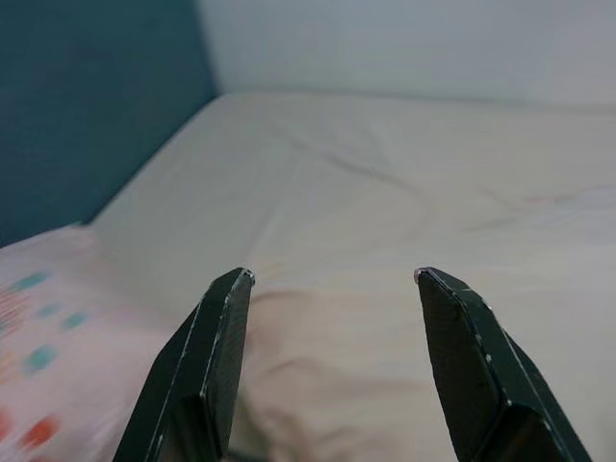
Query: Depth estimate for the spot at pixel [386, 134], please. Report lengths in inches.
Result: about 36.7 inches
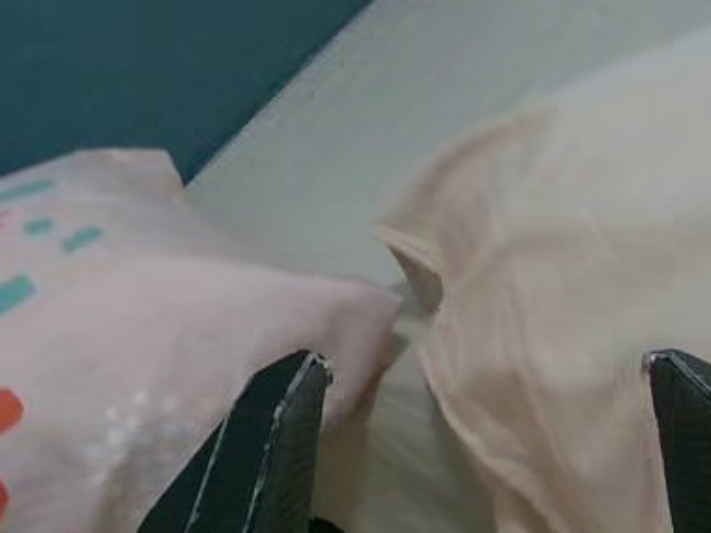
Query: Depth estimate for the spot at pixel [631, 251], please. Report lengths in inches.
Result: about 10.4 inches
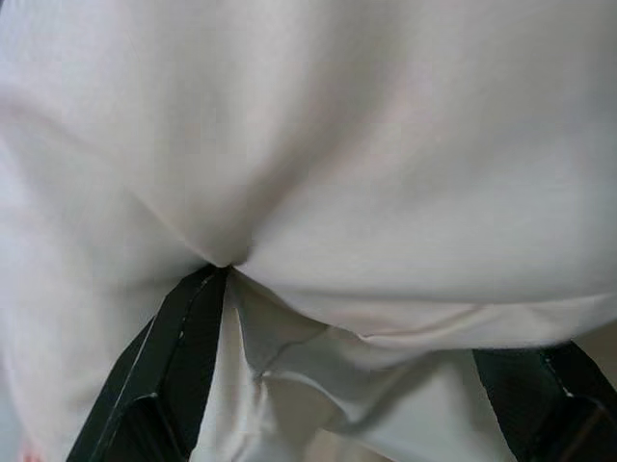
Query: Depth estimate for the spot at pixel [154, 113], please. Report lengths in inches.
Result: about 2.5 inches
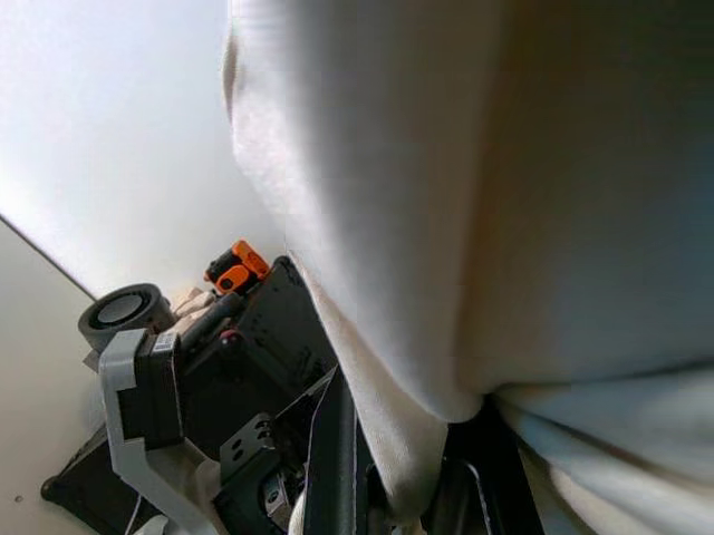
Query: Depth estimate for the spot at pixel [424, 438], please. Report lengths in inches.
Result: about 2.5 inches
